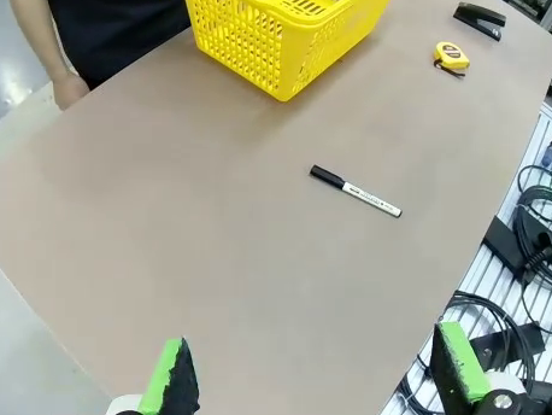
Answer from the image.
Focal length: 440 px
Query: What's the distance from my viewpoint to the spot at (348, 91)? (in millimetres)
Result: 685
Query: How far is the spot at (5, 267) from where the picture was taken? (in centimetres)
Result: 48.1
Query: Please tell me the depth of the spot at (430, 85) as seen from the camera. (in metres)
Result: 0.721
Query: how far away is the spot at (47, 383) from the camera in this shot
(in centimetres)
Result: 118.3
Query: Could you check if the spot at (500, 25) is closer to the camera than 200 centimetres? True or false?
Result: true
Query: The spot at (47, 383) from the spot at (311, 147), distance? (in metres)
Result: 1.156
